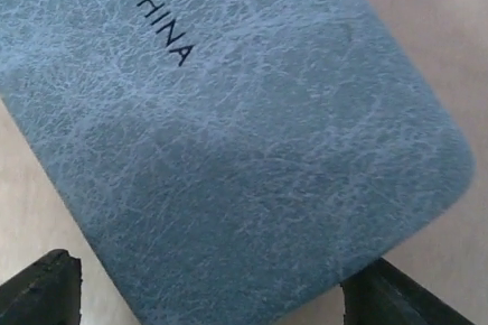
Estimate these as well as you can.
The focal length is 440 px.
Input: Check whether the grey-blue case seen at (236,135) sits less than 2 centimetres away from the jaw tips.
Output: no
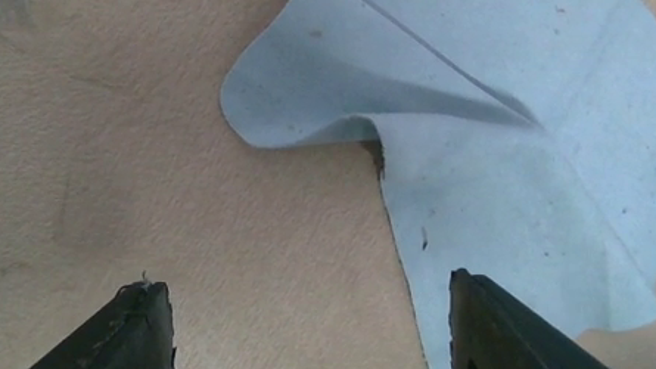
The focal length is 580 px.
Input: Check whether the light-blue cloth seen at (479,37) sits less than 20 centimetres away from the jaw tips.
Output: yes
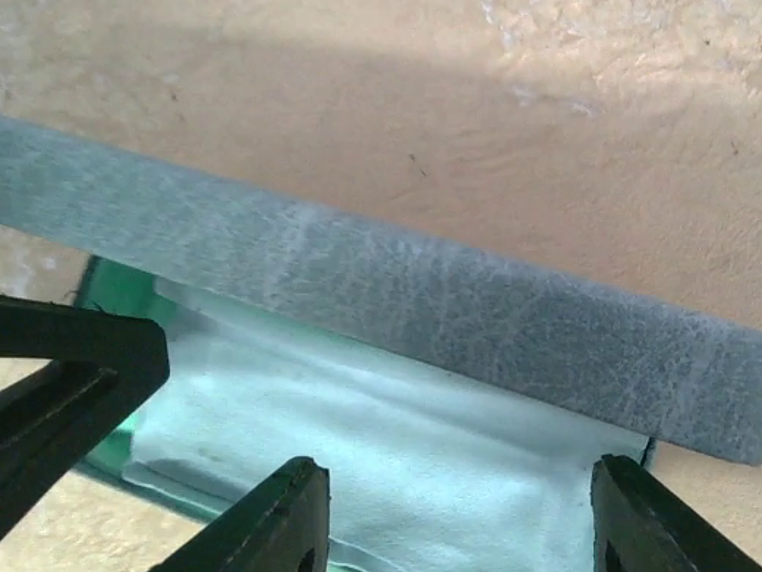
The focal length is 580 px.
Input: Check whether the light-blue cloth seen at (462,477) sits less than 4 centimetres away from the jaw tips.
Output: no
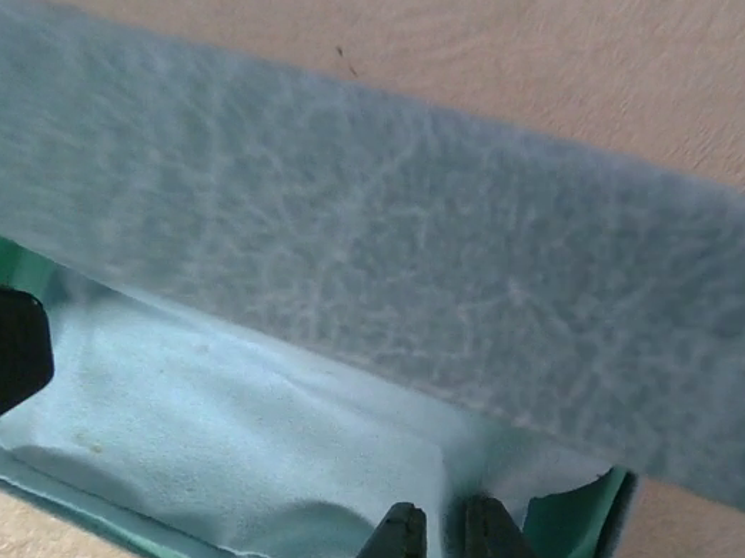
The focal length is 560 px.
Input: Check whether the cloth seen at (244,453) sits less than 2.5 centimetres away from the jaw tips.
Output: no
